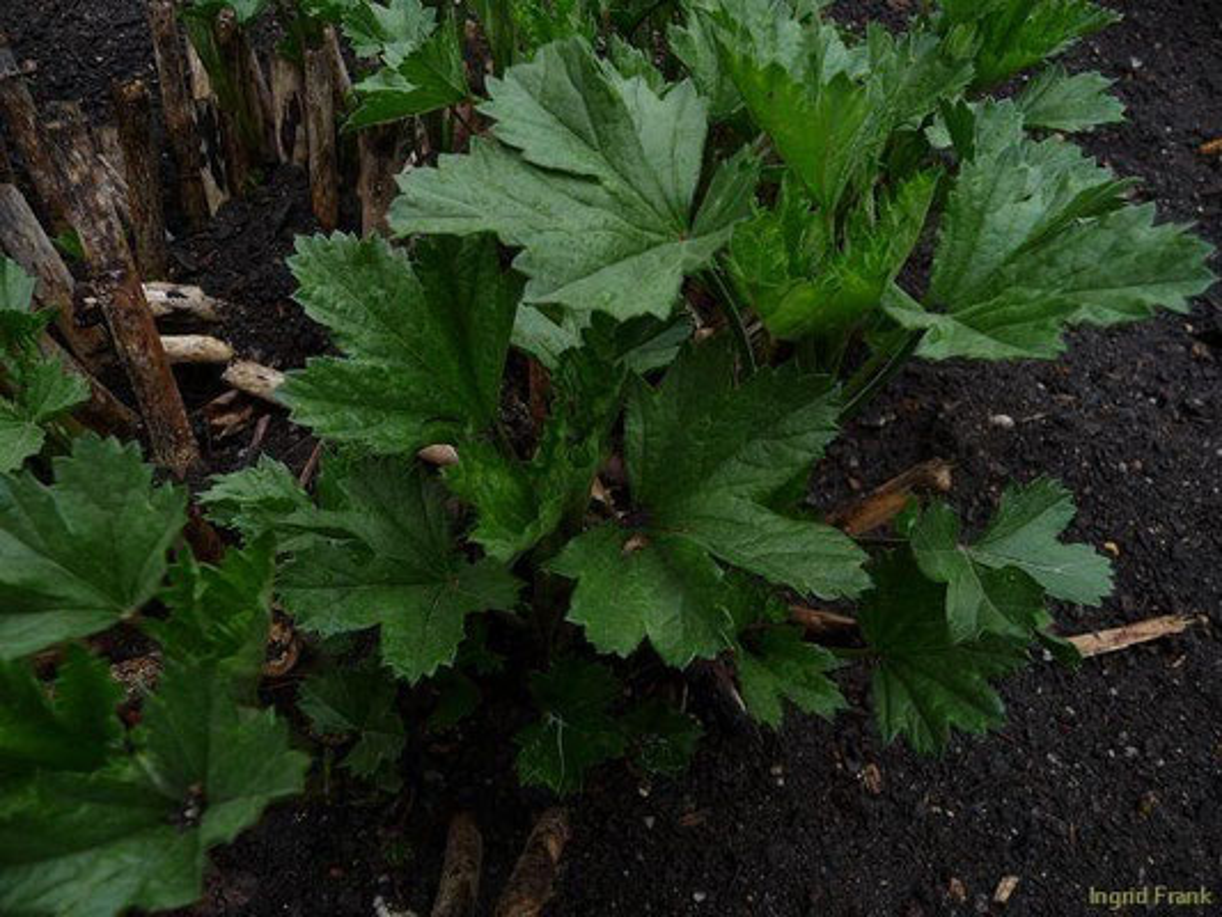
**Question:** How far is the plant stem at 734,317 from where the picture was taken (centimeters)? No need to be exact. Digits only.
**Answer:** 60

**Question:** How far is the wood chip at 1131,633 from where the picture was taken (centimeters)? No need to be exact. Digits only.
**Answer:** 73

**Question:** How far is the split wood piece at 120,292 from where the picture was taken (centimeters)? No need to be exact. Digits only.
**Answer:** 68

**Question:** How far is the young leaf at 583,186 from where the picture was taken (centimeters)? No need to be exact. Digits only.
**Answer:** 57

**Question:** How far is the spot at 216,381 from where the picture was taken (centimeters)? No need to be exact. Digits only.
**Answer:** 78

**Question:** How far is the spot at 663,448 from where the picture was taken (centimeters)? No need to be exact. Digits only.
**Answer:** 58

